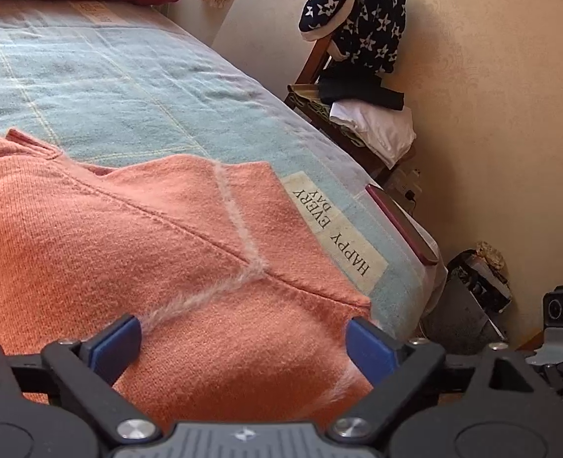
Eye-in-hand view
Operator: Say which is more distant from the camera: the spot at (291,406) or the spot at (74,100).
Robot: The spot at (74,100).
Operator: Say which is more distant from the camera: the spot at (109,417) or the spot at (51,134).
Robot: The spot at (51,134).
Operator: Say which is more distant from the camera: the spot at (387,392) or the spot at (64,53).
Robot: The spot at (64,53).
Operator: Camera-to-spot at (72,367) range (meters)?
Robot: 0.08 m.
